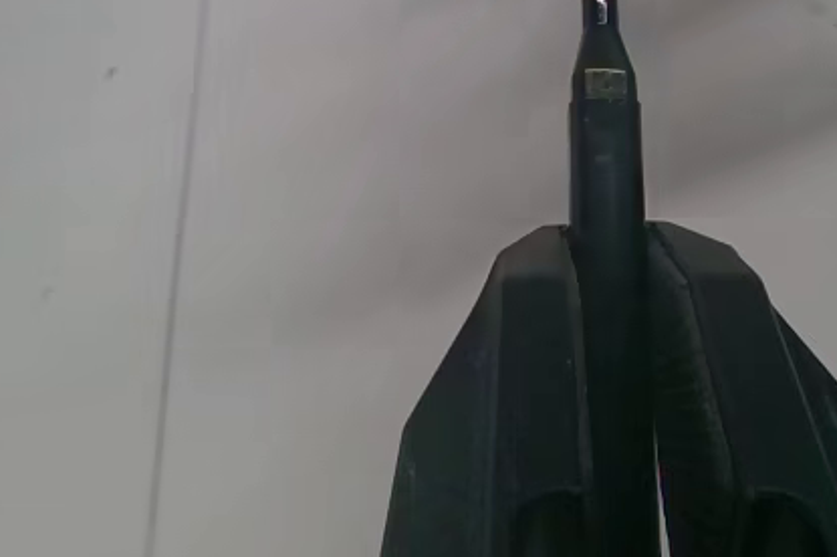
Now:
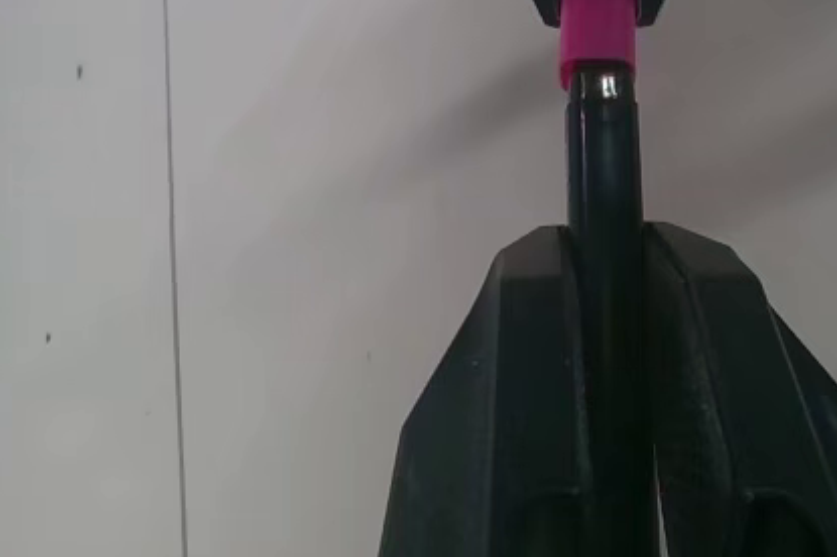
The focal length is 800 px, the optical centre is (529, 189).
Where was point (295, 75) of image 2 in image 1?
[323, 90]
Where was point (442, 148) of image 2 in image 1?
[448, 159]
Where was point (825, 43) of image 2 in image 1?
[766, 102]
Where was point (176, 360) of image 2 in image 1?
[174, 323]
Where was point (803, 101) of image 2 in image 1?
[745, 143]
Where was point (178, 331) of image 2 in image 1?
[180, 299]
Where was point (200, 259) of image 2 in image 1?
[211, 238]
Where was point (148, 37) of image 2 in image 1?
[186, 46]
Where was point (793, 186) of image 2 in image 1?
[730, 206]
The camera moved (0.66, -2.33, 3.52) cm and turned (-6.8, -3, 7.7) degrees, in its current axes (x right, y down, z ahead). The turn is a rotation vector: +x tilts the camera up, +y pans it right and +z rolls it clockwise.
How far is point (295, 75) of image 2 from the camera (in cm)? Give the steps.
Match in image 1: (323, 90)
Lens distortion: small
Without the rotation = (323, 90) rotated by (6.8, 3, -7.7) degrees = (346, 20)
Shift in y = 20 − 75 = -55 px
Pixels from centre = 20 − 189 = -169 px
Depth = (focal length × move down − pixels from centre × move ahead) ÷ shift = (800 × (-2.33) − (-169) × 3.52) ÷ (-55) = (-1864 − (-594.88)) ÷ (-55) = -1269.12 ÷ (-55) = 23.1 cm
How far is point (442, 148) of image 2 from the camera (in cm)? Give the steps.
Match in image 1: (448, 159)
Lens distortion: small
Without the rotation = (448, 159) rotated by (6.8, 3, -7.7) degrees = (480, 72)
Shift in y = 72 − 148 = -76 px
Pixels from centre = 72 − 189 = -117 px
Depth = (focal length × move down − pixels from centre × move ahead) ÷ shift = (800 × (-2.33) − (-117) × 3.52) ÷ (-76) = (-1864 − (-411.84)) ÷ (-76) = -1452.16 ÷ (-76) = 19.1 cm
